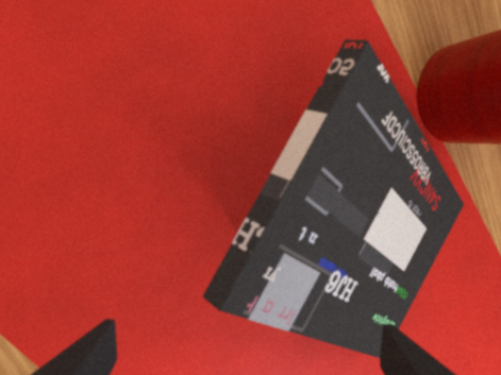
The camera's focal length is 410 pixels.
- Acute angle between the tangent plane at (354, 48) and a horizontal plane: 66 degrees
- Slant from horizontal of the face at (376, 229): 24 degrees
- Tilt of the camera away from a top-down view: 21 degrees
